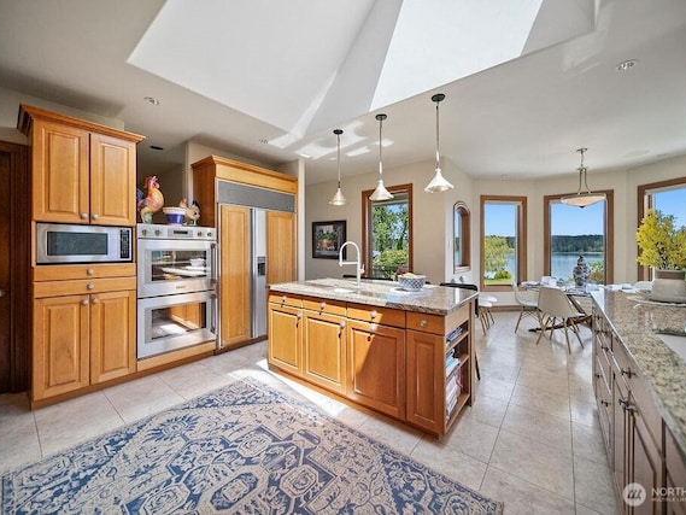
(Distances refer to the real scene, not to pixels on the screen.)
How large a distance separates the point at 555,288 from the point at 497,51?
2.87m

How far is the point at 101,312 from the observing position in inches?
102

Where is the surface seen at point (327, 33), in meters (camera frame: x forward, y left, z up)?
(2.58, 0.13, 2.03)

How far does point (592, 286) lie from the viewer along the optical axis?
387 centimetres

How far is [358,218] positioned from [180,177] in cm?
306

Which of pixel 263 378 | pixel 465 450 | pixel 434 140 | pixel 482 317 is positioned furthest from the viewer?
pixel 482 317

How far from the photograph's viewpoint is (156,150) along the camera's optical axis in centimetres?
409

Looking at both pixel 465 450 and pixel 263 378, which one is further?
pixel 263 378

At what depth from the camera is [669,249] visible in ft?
5.50

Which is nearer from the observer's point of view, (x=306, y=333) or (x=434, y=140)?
(x=306, y=333)

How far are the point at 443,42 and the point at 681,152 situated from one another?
437cm

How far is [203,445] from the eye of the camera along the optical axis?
1873 millimetres

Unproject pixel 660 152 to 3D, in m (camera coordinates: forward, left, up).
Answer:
(3.85, -4.56, 1.50)

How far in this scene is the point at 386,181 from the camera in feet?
16.0

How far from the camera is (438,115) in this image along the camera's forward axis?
285 centimetres

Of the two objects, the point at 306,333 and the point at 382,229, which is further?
the point at 382,229

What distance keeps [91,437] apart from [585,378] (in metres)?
4.14

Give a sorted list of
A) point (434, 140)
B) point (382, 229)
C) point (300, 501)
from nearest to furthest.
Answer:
point (300, 501), point (434, 140), point (382, 229)

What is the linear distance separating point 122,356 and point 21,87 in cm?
247

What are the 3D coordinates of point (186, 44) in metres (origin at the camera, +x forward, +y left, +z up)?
(2.25, 1.19, 1.64)

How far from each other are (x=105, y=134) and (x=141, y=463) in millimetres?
2616

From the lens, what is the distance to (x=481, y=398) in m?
2.37

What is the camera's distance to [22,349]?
2706 mm
